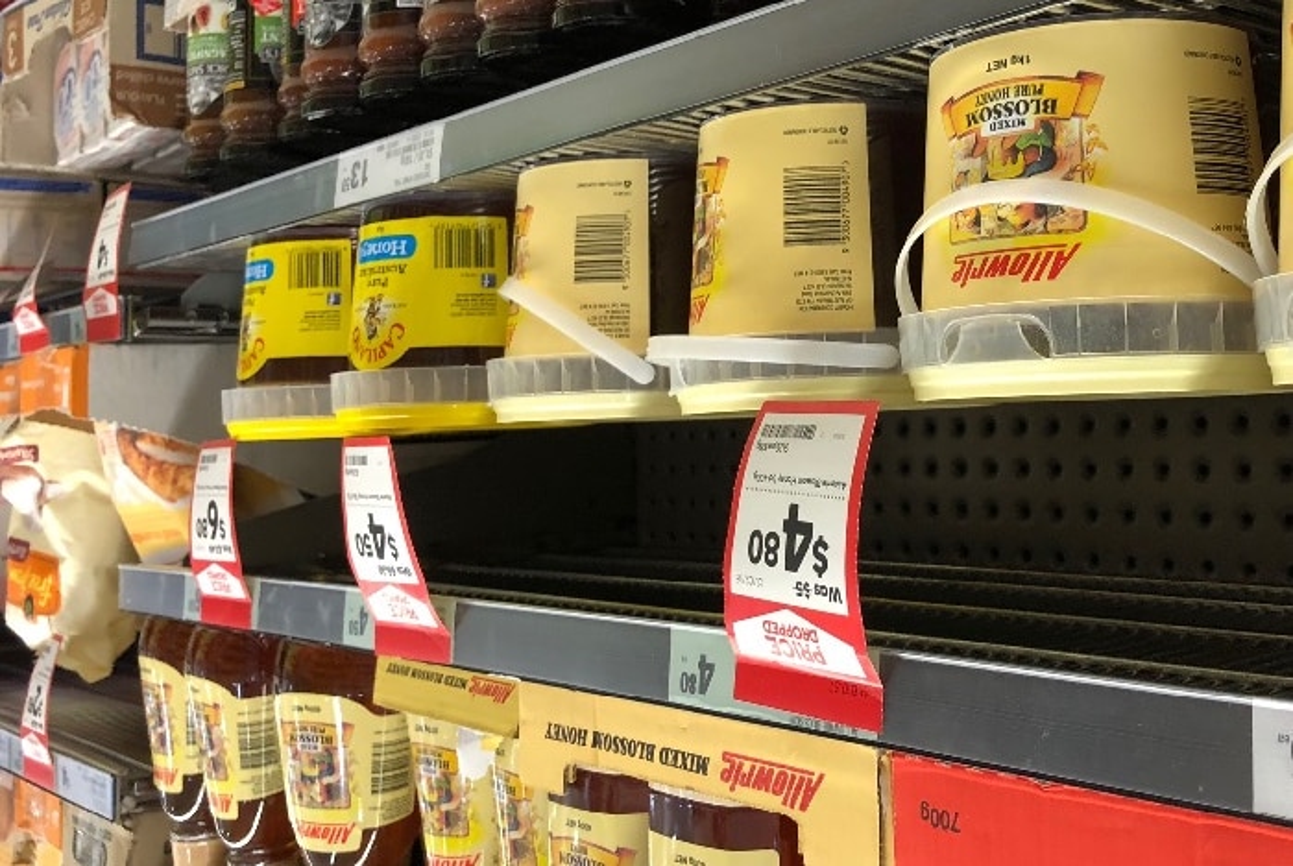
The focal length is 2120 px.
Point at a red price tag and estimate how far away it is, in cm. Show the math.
Position in the image: (800, 565)
Edge pixels: (800, 403), (804, 713)
Span in pixels = √((804 − 800)² + (713 − 403)²) = 310 px
Actual span ≈ 12.5 cm
Distance from the camera = focal length × actual span / span in pixels = 2120 × 12.5 / 310 = 85.5 cm
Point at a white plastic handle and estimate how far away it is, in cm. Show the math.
Position in the image: (1083, 202)
Edge pixels: (917, 220), (1256, 264)
Span in pixels = √((1256 − 917)² + (264 − 220)²) = 342 px
Actual span ≈ 12.0 cm
Distance from the camera = focal length × actual span / span in pixels = 2120 × 12.0 / 342 = 74.4 cm
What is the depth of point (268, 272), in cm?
121.1
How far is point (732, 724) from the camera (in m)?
0.924
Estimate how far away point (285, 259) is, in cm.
120.9
